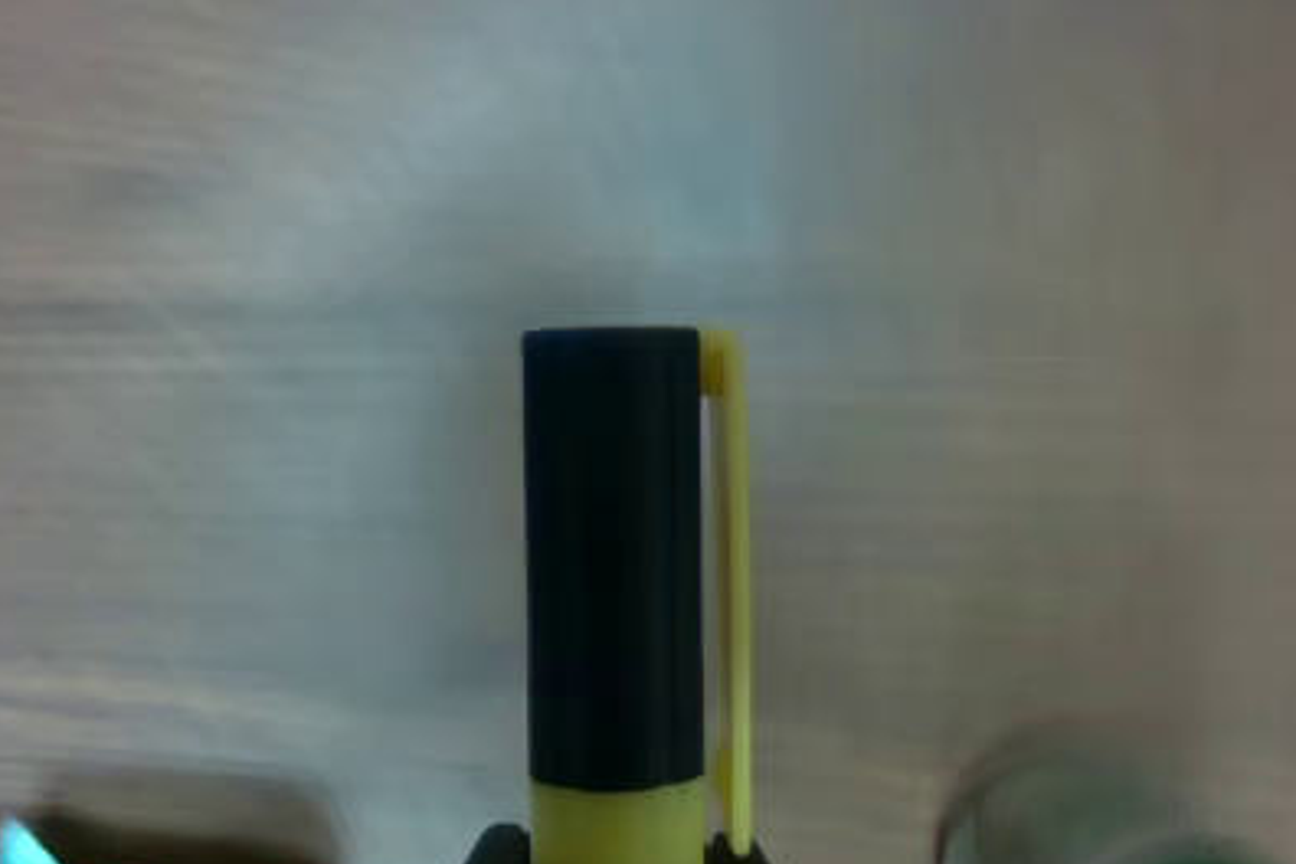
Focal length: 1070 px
the dark cap seen at (613, 381) end-to-end length (mm):
34
estimated width of the dark cap seen at (613, 381) (mm):
13
